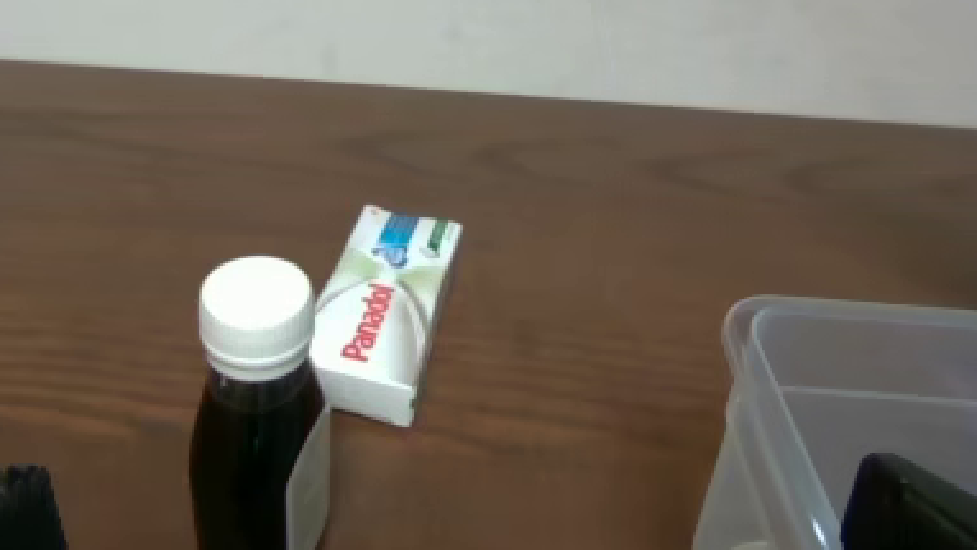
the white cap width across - 2.9 centimeters
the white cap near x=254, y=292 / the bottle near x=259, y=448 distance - 4.3 centimeters
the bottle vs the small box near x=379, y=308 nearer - the bottle
